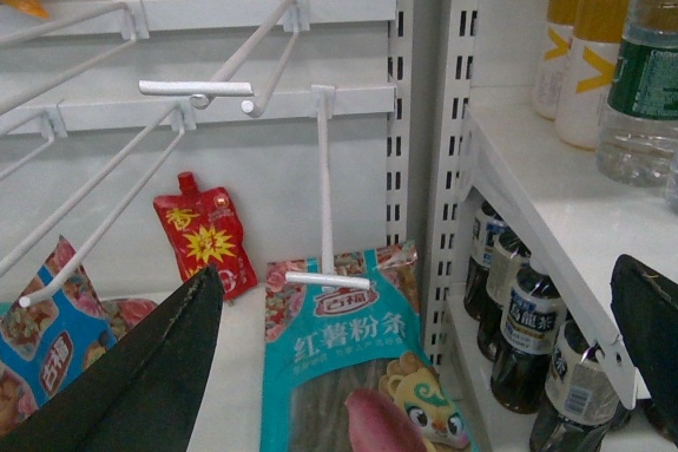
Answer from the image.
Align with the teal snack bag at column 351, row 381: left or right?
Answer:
left
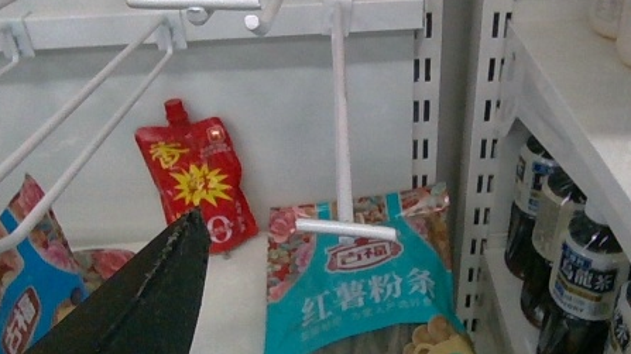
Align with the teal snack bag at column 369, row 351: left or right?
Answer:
left
